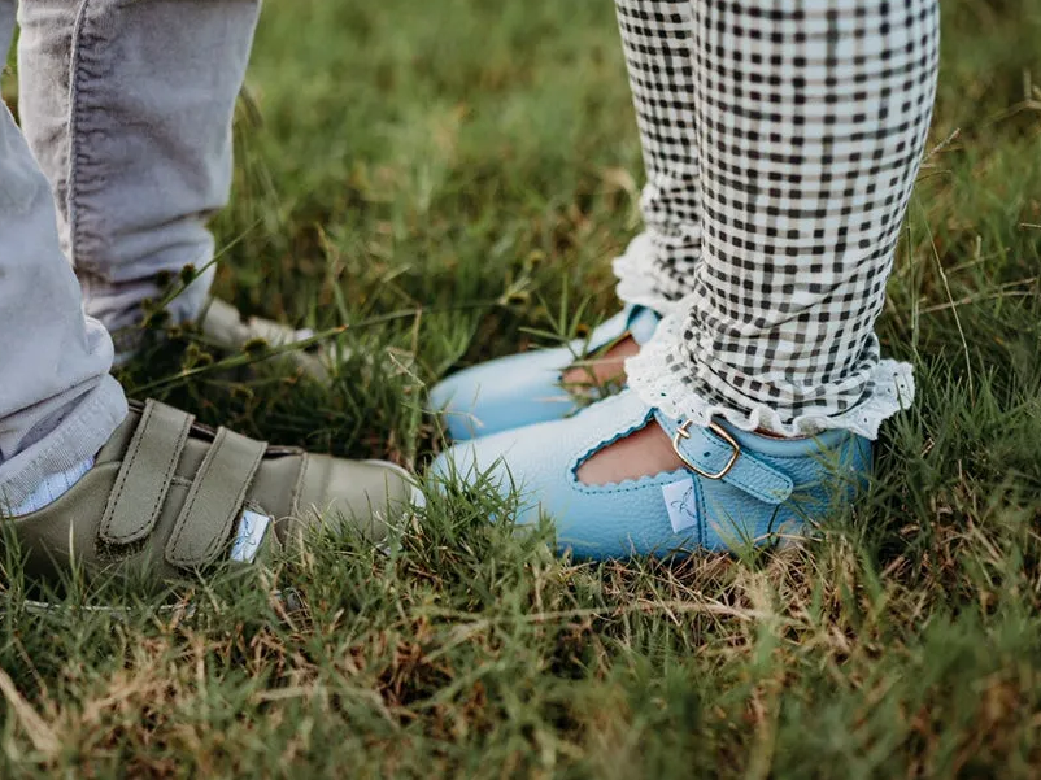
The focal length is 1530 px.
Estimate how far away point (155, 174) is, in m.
0.604
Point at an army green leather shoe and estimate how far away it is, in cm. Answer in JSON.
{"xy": [197, 501], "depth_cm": 54.8}
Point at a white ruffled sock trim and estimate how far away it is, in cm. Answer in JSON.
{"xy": [804, 422], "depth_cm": 52.4}
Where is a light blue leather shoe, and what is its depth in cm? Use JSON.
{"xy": [674, 501], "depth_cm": 54.8}
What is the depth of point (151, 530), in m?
0.540
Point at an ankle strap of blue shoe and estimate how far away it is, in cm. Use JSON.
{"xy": [726, 460], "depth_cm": 53.8}
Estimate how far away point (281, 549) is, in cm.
54.6
